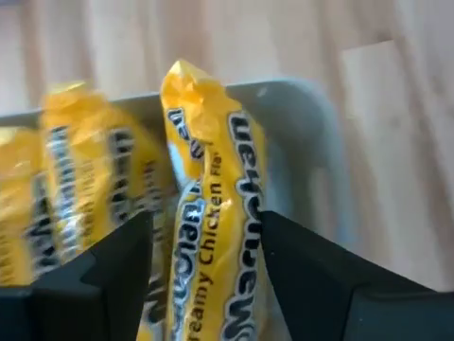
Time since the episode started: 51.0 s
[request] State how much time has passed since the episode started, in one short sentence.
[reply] 51.0 seconds have passed since the episode started.
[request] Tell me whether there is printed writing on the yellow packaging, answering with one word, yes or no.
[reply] Yes
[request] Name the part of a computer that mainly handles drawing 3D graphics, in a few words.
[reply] The graphics card (GPU)
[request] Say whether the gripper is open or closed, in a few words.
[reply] It is open.
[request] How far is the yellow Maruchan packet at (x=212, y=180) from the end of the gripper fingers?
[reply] 0.018 meters.
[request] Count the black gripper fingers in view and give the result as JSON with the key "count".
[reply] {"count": 2}
